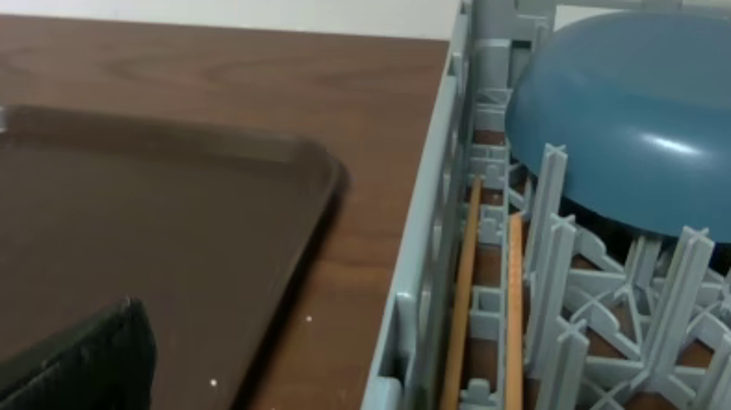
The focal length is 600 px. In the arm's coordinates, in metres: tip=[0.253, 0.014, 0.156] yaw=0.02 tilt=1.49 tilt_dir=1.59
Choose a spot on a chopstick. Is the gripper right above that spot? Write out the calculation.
Chopstick: pixel (451, 386)
Spot straight below the gripper: below the image
Gap right in the image ≈ 0.006 m
Gap up in the image ≈ 0.101 m
Image right, in the arm's axes = (cos(yaw), sin(yaw)) = (cos(0.02), sin(0.02)) = (1.000, 0.020)
Image up, in the arm's axes = (-sin(yaw), cos(yaw)) = (-0.020, 1.000)
Move = gap right · image right + gap up · image up = 0.006 · (1.000, 0.020) + 0.101 · (-0.020, 1.000) = (0.004, 0.101) m
Target = tip + move = (0.253, 0.014) + (0.004, 0.101) = (0.257, 0.115) m
Length of the move = √(0.004² + 0.101²) = 0.101 m
Lined up (within 0.02 m)? 0.101 ≥ 0.02, so no
